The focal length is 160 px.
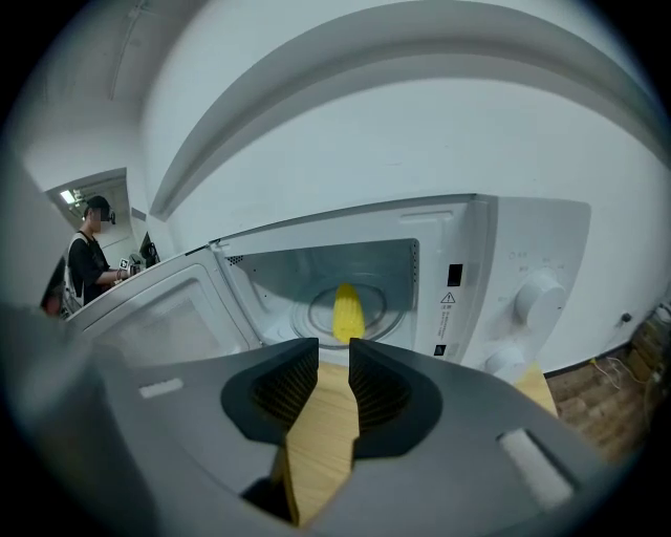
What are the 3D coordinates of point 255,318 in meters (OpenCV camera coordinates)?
(-0.158, 0.106, 0.286)

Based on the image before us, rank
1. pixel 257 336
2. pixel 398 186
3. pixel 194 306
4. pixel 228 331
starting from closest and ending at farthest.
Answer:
pixel 194 306, pixel 228 331, pixel 257 336, pixel 398 186

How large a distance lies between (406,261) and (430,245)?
0.933ft

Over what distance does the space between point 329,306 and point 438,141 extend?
0.521 meters

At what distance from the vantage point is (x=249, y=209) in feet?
2.191

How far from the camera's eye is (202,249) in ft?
0.673

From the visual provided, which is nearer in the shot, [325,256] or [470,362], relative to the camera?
[470,362]

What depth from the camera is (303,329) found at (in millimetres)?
304

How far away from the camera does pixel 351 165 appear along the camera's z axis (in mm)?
434

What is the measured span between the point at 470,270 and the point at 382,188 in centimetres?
39.7

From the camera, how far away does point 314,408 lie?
19.3 cm

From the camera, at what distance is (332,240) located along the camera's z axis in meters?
0.149

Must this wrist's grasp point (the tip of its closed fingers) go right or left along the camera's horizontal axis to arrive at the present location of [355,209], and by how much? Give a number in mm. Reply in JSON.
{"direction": "right", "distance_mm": 24}

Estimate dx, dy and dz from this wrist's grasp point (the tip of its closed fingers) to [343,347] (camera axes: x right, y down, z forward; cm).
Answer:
(2.1, 8.4, 13.8)

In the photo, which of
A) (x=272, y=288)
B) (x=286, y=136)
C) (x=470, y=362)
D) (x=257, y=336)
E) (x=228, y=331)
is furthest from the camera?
(x=286, y=136)

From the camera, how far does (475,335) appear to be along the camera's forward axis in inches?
4.00

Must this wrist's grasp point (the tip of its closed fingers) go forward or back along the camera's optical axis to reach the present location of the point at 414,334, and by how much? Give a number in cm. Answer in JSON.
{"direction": "forward", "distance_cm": 6.4}

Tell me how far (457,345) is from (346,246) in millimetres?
354

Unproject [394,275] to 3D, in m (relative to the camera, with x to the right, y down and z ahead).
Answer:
(0.158, 0.027, 0.401)

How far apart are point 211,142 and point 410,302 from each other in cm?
113.1

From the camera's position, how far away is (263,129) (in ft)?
1.588

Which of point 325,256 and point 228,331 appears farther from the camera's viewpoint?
point 325,256

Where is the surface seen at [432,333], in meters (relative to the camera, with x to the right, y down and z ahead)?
(0.108, 0.075, 0.151)

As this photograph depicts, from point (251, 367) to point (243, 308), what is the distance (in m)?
0.250

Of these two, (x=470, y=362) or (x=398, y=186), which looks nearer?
(x=470, y=362)

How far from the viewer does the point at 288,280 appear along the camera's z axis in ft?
1.360

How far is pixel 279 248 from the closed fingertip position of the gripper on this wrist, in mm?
116
